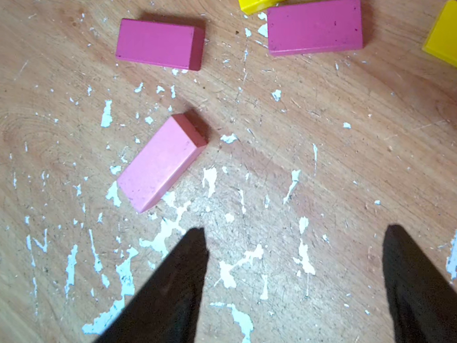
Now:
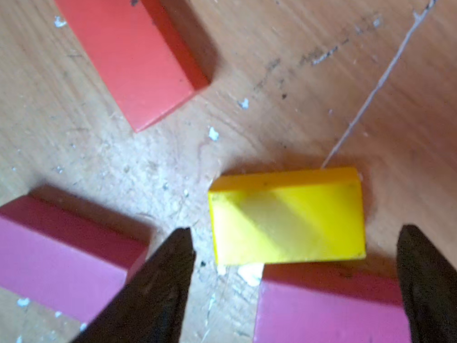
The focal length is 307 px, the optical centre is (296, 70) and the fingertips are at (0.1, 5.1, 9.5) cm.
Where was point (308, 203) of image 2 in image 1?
out of view
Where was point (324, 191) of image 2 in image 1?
out of view
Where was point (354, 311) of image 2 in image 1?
[323, 8]
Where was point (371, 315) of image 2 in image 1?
[334, 8]
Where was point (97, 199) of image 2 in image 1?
[173, 13]
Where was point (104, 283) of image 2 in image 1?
[182, 36]
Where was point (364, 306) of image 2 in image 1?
[329, 3]
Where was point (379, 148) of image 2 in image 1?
out of view
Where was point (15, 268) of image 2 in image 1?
[135, 42]
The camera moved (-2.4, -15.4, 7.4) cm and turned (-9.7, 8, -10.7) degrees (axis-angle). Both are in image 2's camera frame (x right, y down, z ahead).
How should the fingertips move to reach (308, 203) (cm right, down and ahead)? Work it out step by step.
Same point in image 1: out of view, so can't triangulate
Depth: about 11.6 cm
Right of the camera: about 0.4 cm
Down from the camera: about 4.7 cm
From the fingertips = (right, down, depth) - fingertips = (0.4, 4.7, 11.6) - (0.1, 5.1, 9.5) = (0.3, -0.4, 2.1) cm
Is that point where the fingertips would close? no
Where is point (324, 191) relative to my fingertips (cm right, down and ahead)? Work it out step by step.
Same point in image 1: out of view, so can't triangulate
Depth: about 11.5 cm
Right of the camera: about 1.0 cm
Down from the camera: about 4.2 cm
From the fingertips = (right, down, depth) - fingertips = (1.0, 4.2, 11.5) - (0.1, 5.1, 9.5) = (0.9, -0.9, 2.0) cm
Is that point where the fingertips would close? no
